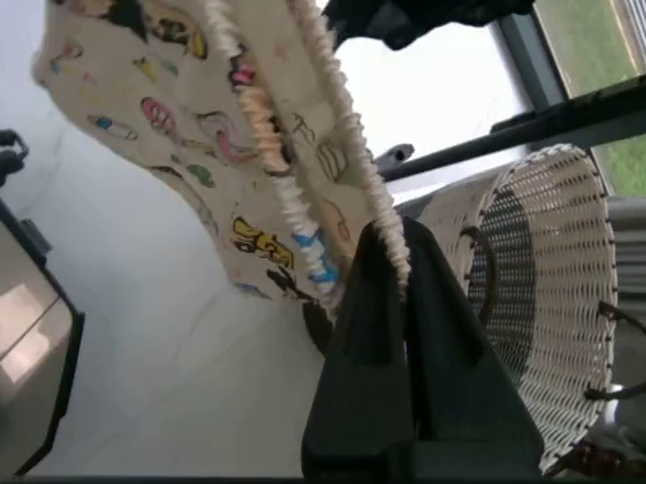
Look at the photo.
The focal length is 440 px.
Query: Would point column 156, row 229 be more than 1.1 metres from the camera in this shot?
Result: Nope.
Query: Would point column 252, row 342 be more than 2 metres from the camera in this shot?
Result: Nope.
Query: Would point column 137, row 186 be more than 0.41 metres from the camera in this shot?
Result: Yep.
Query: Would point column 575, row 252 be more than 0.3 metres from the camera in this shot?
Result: Yep.
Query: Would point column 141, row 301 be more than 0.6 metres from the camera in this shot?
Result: Yep.
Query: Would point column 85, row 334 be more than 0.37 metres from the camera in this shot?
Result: Yep.
